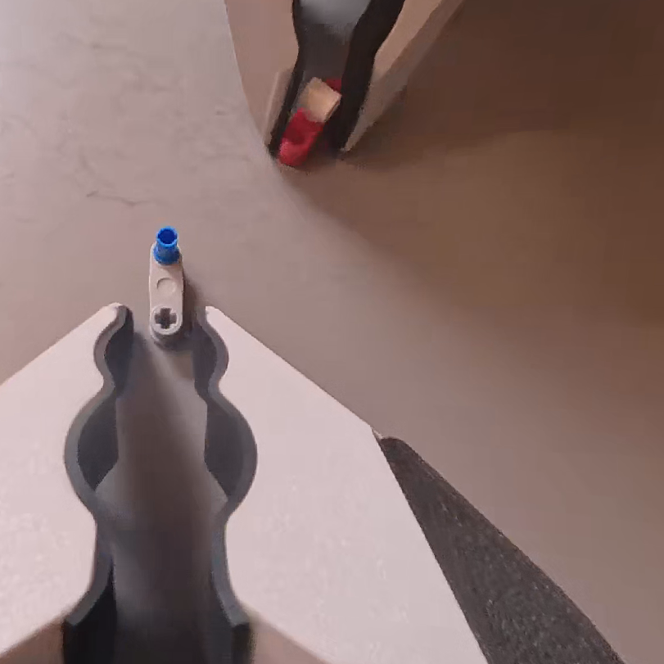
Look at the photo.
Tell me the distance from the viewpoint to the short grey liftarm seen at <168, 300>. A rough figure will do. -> about 144 millimeters
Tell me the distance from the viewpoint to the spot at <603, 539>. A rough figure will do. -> about 164 millimeters
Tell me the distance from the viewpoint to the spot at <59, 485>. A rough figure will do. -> about 79 millimeters
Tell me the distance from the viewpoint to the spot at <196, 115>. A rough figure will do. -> about 172 millimeters
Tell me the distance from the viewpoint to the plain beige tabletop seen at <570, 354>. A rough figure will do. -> about 178 millimeters
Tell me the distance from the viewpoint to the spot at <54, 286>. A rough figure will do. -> about 147 millimeters
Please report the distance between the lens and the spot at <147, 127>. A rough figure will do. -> about 167 millimeters
